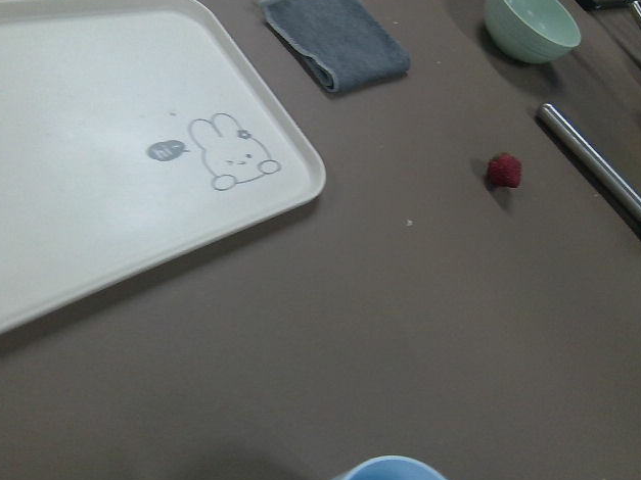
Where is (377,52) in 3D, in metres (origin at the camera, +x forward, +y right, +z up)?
(0.486, 0.058, 0.191)

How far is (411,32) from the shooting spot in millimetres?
555

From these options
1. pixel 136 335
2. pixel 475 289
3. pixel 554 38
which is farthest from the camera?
pixel 554 38

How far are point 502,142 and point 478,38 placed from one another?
185 millimetres

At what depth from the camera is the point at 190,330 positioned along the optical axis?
0.281 meters

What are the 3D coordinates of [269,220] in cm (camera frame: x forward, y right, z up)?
(34.3, -3.7, 1.4)

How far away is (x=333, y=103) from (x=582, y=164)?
32.5cm

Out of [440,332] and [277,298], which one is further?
[440,332]

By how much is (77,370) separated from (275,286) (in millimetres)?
126

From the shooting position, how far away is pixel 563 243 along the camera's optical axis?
47.2 cm

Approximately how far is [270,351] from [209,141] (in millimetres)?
163

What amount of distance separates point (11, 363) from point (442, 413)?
25.8cm

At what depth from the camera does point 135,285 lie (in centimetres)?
28.1

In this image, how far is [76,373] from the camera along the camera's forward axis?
0.808 feet

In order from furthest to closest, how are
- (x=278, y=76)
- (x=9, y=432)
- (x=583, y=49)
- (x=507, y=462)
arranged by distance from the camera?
(x=583, y=49) > (x=278, y=76) > (x=507, y=462) > (x=9, y=432)

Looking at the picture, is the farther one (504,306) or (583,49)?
(583,49)

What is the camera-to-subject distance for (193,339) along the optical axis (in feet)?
0.916

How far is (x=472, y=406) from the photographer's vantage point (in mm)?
334

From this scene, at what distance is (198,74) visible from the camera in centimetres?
38.3

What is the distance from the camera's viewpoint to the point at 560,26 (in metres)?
0.636

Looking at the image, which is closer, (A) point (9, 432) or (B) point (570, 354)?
(A) point (9, 432)

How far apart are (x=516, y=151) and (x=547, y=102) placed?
13.7 cm

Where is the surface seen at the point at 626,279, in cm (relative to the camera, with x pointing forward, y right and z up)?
(48.5, 31.2, -4.0)
